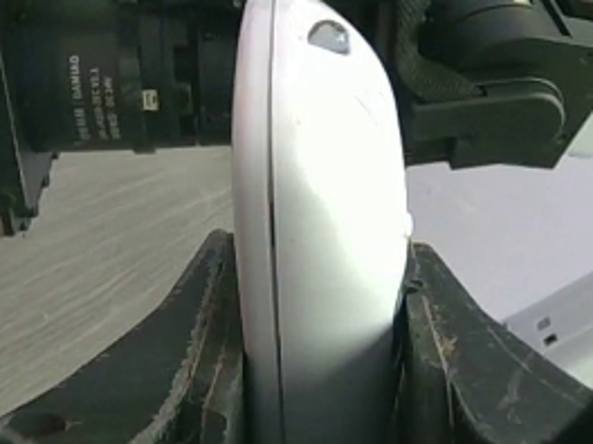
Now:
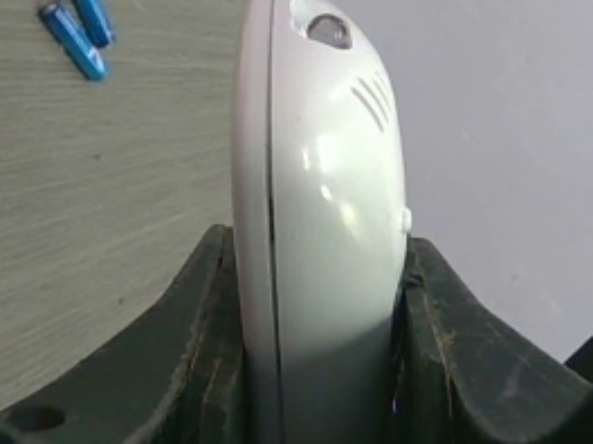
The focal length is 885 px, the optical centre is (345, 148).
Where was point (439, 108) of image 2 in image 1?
hidden
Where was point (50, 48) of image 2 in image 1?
out of view
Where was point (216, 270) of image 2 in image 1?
on the gripper
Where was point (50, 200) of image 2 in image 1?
out of view
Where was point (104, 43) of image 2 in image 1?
out of view
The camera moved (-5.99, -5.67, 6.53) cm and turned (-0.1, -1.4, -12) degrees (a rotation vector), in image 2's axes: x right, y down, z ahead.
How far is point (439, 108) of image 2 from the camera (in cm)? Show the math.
Match in image 1: hidden, so can't triangulate
Estimated depth ~ 76.0 cm
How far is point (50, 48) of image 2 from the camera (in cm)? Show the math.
Match in image 1: out of view, so can't triangulate
Estimated depth ~ 38.0 cm
